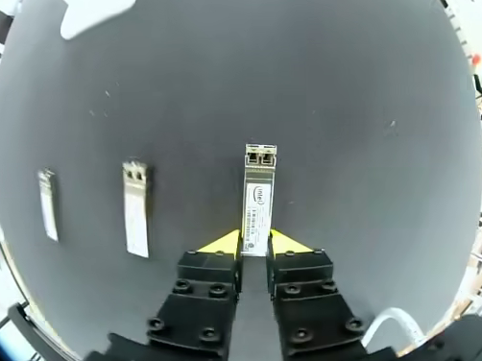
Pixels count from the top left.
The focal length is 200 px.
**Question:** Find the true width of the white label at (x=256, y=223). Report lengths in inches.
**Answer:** Somewhere near 0.5 in.

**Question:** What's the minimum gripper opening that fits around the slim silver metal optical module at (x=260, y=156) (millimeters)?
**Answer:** 14 mm wide.

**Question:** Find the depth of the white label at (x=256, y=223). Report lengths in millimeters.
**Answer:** I'd say 100 mm.

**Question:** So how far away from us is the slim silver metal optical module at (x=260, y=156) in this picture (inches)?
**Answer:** Somewhere near 3.9 in.

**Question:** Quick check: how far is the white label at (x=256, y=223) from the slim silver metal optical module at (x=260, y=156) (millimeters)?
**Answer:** That's roughly 34 mm.

